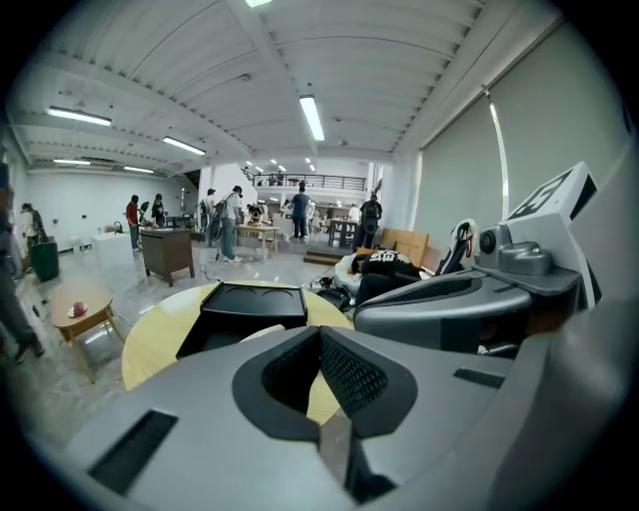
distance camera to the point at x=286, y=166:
4.7 metres.
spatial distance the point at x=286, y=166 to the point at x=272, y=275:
4.1 metres.
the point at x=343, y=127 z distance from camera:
2.6 metres.
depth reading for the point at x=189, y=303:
0.4 metres.
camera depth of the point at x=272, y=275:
2.5 metres.
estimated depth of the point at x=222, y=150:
3.3 metres.
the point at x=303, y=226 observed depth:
4.8 metres.
